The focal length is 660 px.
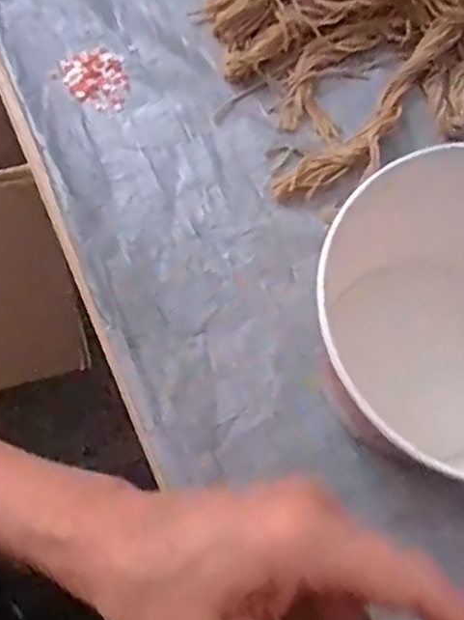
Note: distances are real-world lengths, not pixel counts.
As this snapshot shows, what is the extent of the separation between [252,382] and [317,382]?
4.3cm

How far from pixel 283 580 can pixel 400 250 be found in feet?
0.745

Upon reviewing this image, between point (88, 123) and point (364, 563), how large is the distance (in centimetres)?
36.7

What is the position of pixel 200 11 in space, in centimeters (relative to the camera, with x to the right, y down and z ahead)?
(-2.4, -22.6, 50.1)

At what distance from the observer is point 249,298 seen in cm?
44.1

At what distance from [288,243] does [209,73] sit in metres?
0.146

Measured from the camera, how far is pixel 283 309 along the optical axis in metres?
0.437

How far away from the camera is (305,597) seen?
9.80 inches

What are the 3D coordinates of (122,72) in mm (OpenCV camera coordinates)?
(-80, -175, 492)

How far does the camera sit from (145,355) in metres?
0.425

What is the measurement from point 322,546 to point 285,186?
0.292 metres

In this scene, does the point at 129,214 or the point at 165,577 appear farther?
the point at 129,214

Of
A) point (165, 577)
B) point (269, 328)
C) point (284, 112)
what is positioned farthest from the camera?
point (284, 112)

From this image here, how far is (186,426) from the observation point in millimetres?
416

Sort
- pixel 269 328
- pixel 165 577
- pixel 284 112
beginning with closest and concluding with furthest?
pixel 165 577, pixel 269 328, pixel 284 112

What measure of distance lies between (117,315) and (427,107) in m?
0.267

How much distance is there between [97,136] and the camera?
1.552 ft

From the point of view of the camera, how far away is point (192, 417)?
0.419m

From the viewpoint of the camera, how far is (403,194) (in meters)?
0.372

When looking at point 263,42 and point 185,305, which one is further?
point 263,42

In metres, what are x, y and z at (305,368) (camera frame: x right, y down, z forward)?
(0.048, 0.038, 0.423)

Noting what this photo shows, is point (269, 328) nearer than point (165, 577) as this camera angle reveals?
No

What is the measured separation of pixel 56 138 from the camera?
46.9 cm
